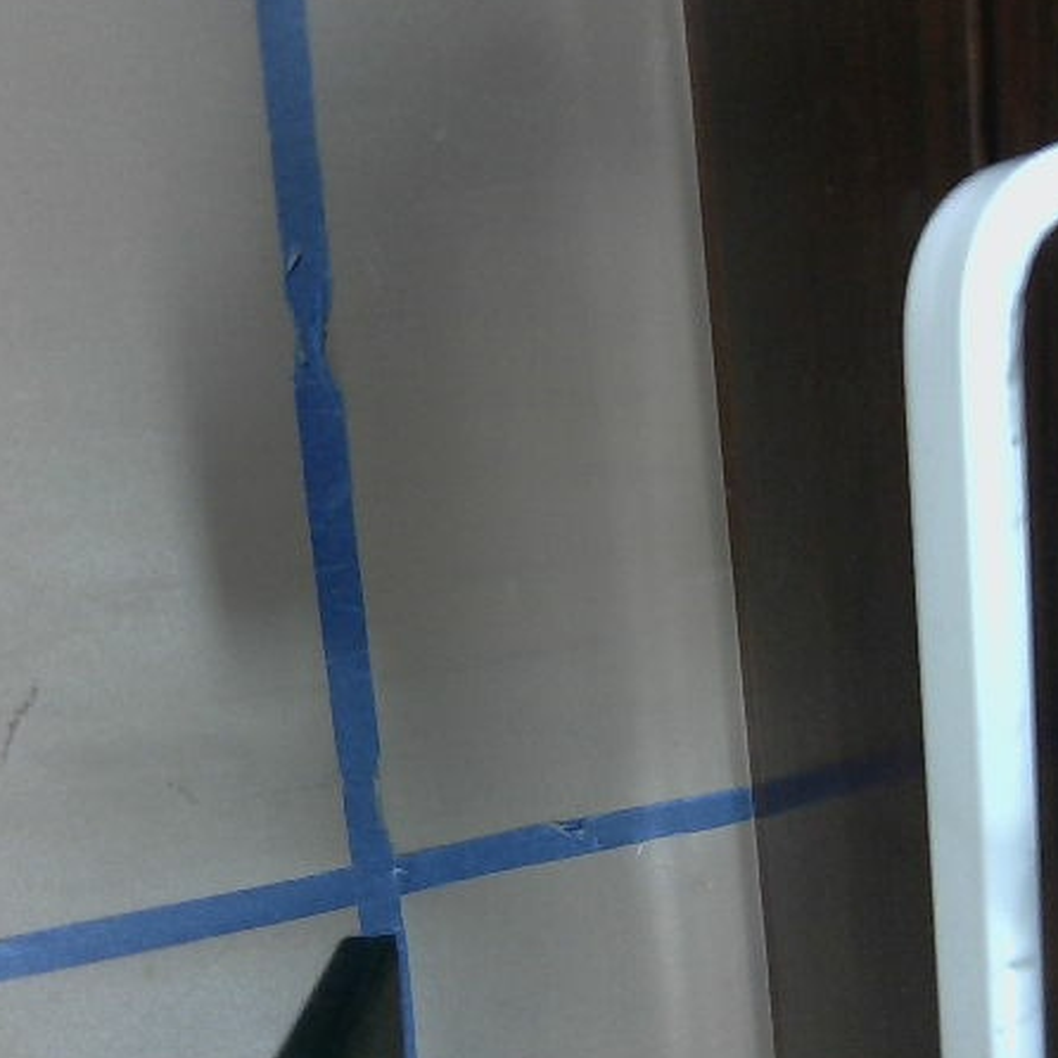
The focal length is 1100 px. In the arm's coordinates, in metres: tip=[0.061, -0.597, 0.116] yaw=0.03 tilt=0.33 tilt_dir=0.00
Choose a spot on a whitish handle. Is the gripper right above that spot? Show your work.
Whitish handle: pixel (980, 240)
Going straight down, the gripper lands at: (537, 736)
Offset right in the picture: about 0.015 m
Offset up in the picture: about 0.096 m
Picture right, in the arm's axes = (cos(yaw), sin(yaw)) = (cos(0.03), sin(0.03)) = (1.000, 0.030)
Picture up, in the arm's axes = (-sin(yaw), cos(yaw)) = (-0.030, 1.000)
Move = offset right * picture right + offset up * picture up = 0.015 * (1.000, 0.030) + 0.096 * (-0.030, 1.000) = (0.012, 0.096) m
New position = tip + move = (0.061, -0.597) + (0.012, 0.096) = (0.073, -0.501) m
Distance to move = sqrt(0.012^2 + 0.096^2) = 0.097 m
Lined up (within 0.02 m)? 0.097 >= 0.02, so no
